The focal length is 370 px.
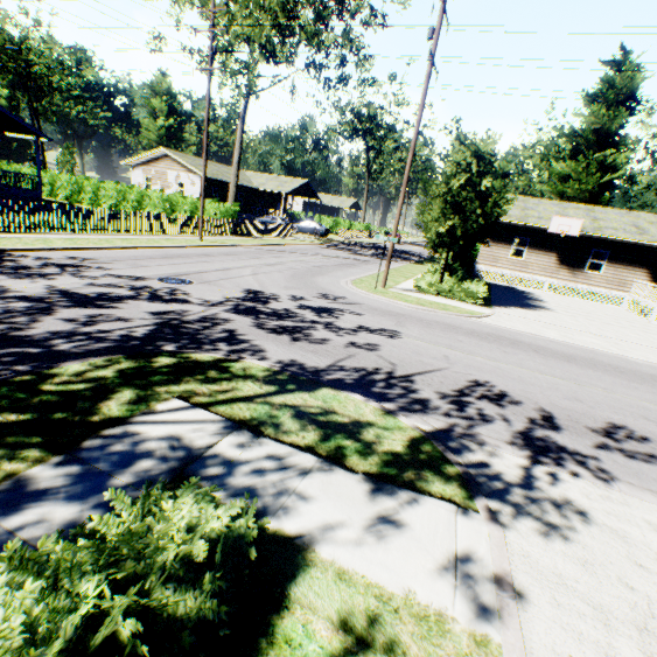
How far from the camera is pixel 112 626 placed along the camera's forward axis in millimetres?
2004

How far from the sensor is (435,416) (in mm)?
6250

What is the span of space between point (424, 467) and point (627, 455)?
3.87 m

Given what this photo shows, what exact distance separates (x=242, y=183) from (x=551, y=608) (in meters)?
49.9

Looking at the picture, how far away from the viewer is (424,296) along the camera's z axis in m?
16.8

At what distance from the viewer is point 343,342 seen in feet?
30.2

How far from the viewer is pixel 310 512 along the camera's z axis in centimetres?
367

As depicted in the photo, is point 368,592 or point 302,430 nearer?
point 368,592

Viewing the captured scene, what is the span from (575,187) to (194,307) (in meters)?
37.6

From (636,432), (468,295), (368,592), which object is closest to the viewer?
(368,592)

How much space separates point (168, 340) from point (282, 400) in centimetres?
317

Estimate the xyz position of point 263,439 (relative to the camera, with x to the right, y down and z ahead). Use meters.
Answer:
(-0.83, 1.41, 4.71)

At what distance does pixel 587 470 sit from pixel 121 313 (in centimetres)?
934

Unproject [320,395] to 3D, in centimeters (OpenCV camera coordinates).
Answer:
(-14, 110, 611)

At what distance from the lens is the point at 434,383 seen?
25.0 feet

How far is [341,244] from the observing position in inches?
1575

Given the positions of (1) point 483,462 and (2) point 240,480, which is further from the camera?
(1) point 483,462

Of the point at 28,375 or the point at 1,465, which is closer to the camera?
the point at 1,465

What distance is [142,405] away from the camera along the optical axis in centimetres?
498

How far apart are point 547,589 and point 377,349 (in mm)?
6119

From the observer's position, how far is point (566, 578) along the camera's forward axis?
348 centimetres

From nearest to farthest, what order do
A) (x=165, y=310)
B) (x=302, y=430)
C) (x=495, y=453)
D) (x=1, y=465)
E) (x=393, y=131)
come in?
1. (x=1, y=465)
2. (x=302, y=430)
3. (x=495, y=453)
4. (x=165, y=310)
5. (x=393, y=131)

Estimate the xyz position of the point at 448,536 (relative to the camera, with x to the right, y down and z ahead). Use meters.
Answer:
(1.20, 2.08, 3.68)
